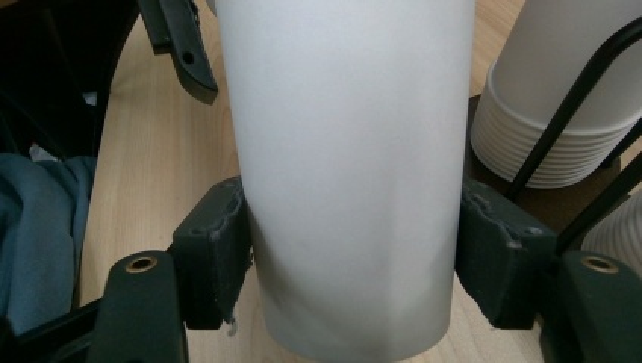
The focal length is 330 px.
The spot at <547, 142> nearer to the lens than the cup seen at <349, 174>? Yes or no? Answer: No.
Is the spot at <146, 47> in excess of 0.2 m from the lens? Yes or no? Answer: Yes.
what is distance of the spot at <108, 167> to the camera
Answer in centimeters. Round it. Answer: Looks like 29 cm.
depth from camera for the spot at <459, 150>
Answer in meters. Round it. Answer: That's 0.07 m.
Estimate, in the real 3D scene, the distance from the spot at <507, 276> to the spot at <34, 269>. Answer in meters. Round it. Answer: Just about 0.26 m.
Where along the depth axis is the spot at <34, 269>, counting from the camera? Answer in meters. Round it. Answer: Roughly 0.20 m.
